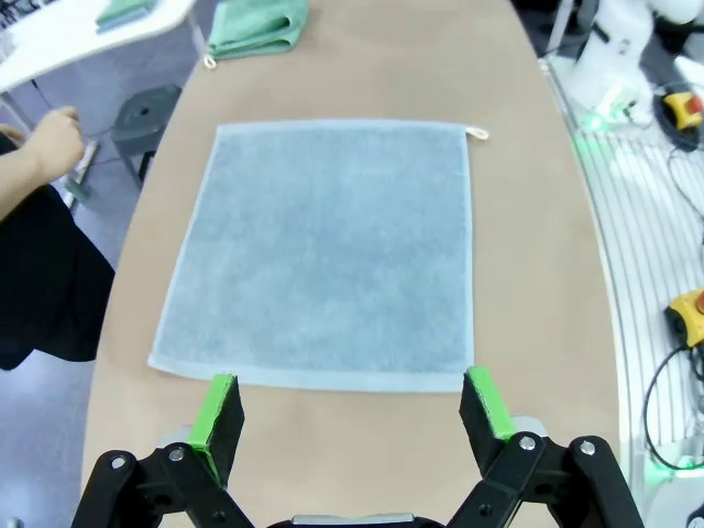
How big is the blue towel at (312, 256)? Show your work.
Real size ≈ 33.9 cm
Edges: (179, 256), (471, 256)
Size in the image = 471 − 179 = 292 px
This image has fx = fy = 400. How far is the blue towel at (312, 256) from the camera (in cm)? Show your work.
Depth = focal length × real size ÷ size in the image = 400 × 33.9 ÷ 292 = 46.4 cm
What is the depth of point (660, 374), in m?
0.468
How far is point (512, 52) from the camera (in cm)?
57.0
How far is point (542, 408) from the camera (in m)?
0.351
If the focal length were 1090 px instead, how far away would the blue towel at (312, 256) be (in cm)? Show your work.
Depth = focal length × real size ÷ size in the image = 1090 × 33.9 ÷ 292 = 126.5 cm
